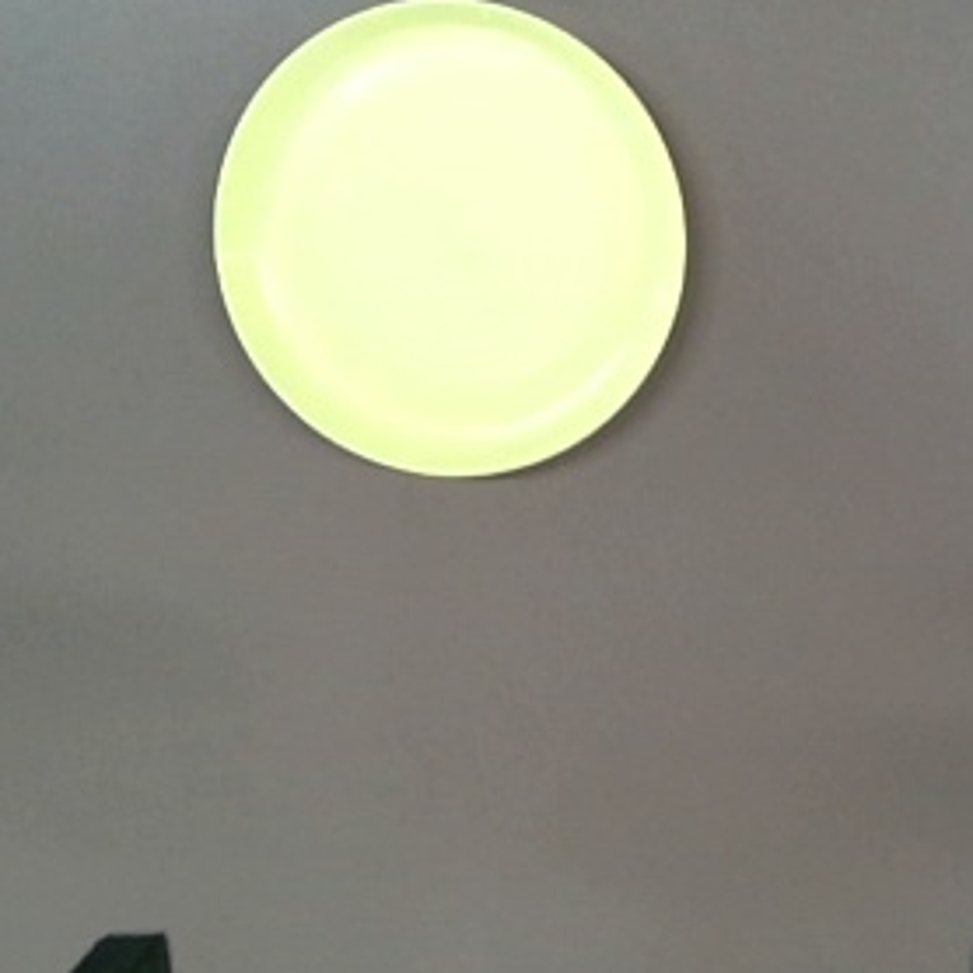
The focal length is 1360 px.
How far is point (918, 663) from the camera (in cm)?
57.3
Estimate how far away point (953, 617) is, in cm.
56.9
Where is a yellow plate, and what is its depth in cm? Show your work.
Location: (453, 232)
Edges: (215, 238), (687, 238)
Size in pixels = 687 − 215 = 472 px
Actual size ≈ 18.6 cm
Depth = focal length × actual size / size in pixels = 1360 × 18.6 / 472 = 53.6 cm
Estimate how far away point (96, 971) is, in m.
0.14
